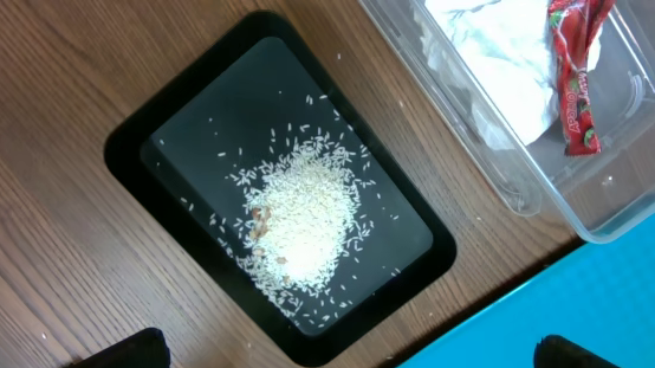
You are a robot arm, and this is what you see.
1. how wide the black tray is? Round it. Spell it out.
Twenty-one centimetres.
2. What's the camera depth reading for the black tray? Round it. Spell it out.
Thirty-four centimetres.
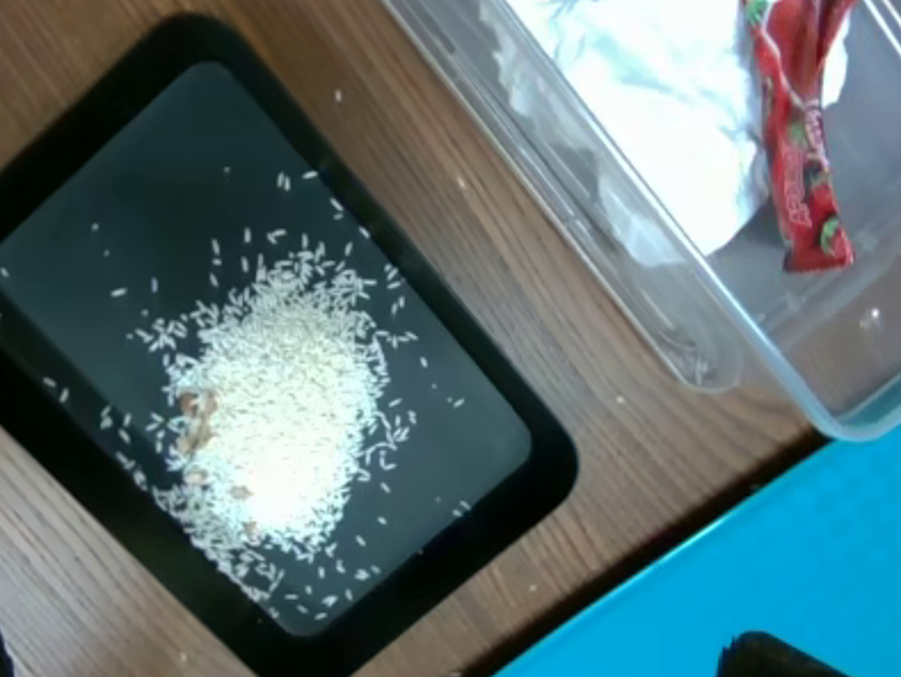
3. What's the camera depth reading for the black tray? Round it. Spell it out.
Thirty-five centimetres.
